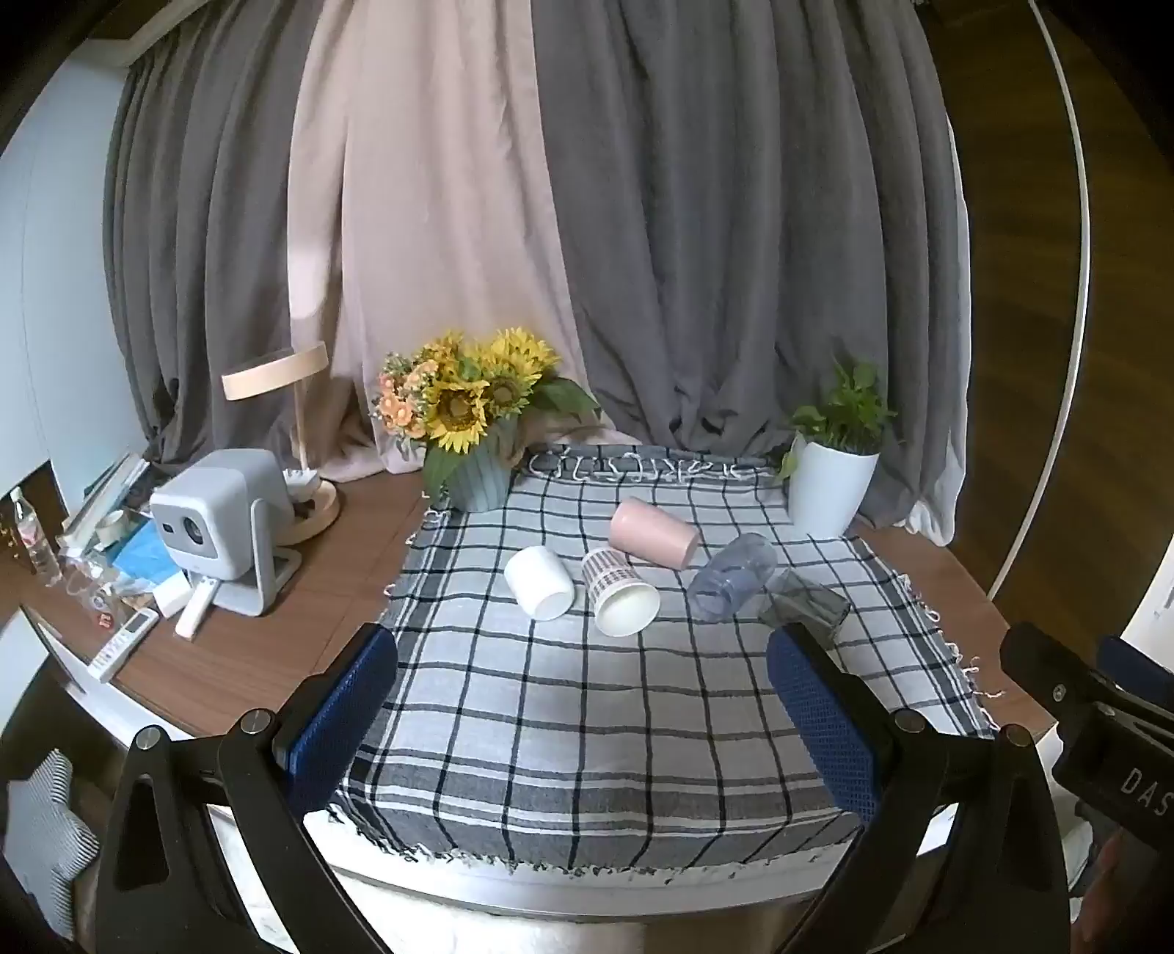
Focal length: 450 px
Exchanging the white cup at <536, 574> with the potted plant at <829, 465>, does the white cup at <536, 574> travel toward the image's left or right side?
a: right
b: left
a
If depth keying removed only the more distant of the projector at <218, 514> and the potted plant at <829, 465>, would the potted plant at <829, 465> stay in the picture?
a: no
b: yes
a
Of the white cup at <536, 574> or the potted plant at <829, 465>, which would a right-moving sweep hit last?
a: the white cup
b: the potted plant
b
